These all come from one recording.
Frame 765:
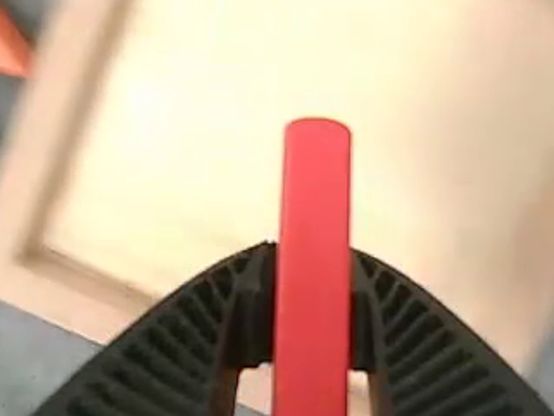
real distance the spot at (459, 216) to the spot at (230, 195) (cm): 6
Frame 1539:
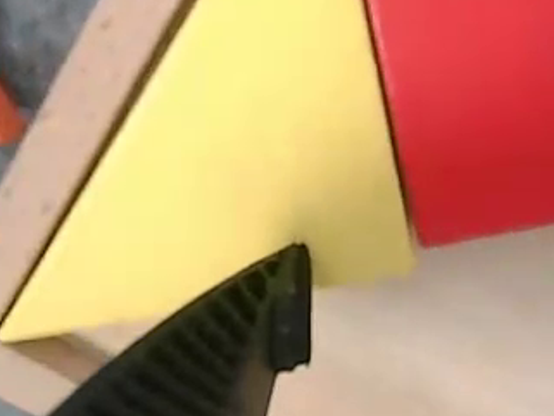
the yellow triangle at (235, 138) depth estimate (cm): 13
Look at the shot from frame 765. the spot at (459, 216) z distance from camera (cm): 18
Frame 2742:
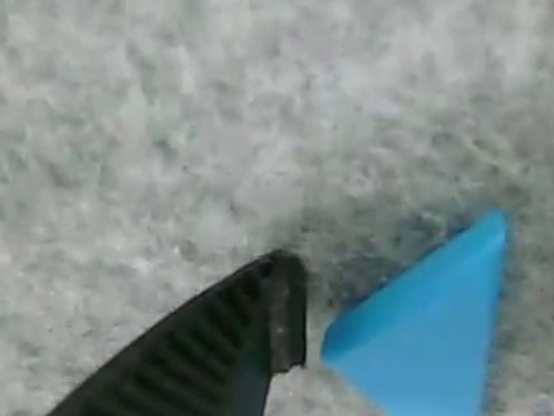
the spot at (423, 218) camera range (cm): 12
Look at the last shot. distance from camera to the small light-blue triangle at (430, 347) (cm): 13
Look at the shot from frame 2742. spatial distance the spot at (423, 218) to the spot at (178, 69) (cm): 4
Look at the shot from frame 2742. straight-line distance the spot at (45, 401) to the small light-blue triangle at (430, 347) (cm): 7
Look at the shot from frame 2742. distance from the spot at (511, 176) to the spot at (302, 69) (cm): 3
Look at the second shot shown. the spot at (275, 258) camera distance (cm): 12
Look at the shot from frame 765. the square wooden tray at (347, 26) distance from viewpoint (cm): 18
